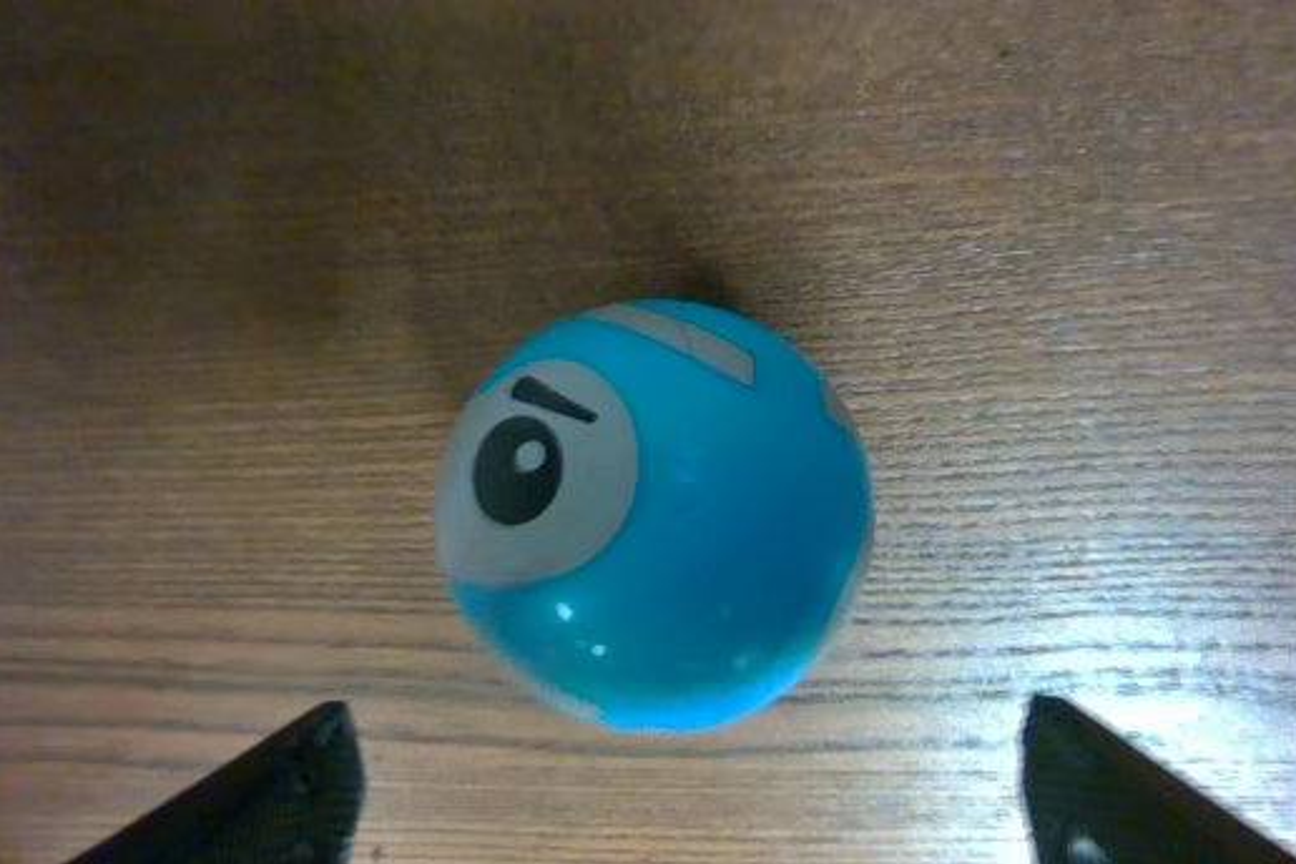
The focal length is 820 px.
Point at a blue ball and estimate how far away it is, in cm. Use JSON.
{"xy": [656, 486], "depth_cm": 9.0}
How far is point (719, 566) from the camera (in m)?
0.091
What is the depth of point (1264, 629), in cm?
14.4
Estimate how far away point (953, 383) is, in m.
0.140
